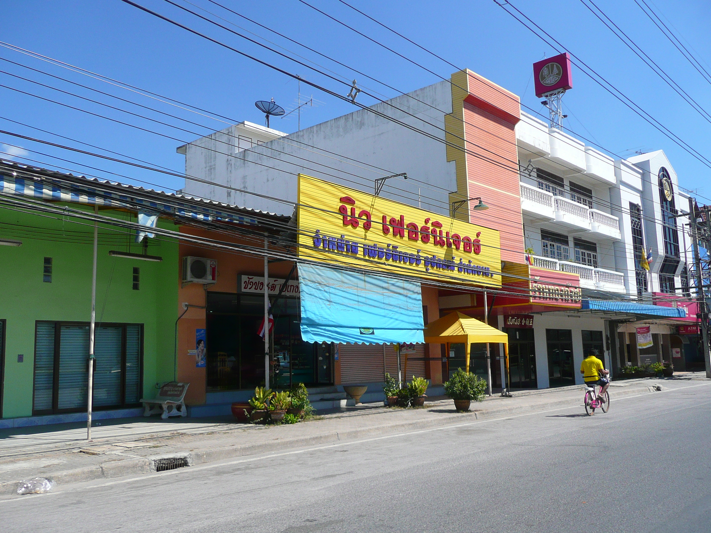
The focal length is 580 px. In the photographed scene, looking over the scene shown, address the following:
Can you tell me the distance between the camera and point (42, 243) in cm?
1369

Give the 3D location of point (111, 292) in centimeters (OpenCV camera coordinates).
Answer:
(-626, 66, 1498)

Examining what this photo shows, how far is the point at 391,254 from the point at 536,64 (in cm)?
2242

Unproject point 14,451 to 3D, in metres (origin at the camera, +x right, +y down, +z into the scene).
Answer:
(-5.87, 3.19, 10.06)

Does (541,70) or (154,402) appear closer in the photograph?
(154,402)

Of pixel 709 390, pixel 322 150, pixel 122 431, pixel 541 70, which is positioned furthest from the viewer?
pixel 541 70

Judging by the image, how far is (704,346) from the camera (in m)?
34.6

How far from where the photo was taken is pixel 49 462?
9.11 meters

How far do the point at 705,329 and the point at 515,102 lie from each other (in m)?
19.1

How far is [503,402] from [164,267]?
38.6 ft

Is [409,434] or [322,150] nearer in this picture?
[409,434]

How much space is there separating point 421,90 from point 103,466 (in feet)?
66.9

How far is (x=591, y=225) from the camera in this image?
103 feet

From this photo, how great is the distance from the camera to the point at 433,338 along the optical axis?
18.6m

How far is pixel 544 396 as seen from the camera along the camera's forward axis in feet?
72.0

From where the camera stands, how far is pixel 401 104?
84.6ft

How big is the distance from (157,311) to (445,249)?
30.7 feet

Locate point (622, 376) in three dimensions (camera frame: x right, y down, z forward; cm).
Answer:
(1592, 657, 3478)

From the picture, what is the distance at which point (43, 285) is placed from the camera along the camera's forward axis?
13.7 meters

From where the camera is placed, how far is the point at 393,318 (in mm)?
16933

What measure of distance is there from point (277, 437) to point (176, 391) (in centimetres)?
413

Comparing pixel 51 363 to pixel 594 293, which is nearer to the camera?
pixel 51 363

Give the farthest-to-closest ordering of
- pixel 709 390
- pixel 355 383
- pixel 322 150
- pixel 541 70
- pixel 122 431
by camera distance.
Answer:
pixel 541 70 → pixel 322 150 → pixel 709 390 → pixel 355 383 → pixel 122 431
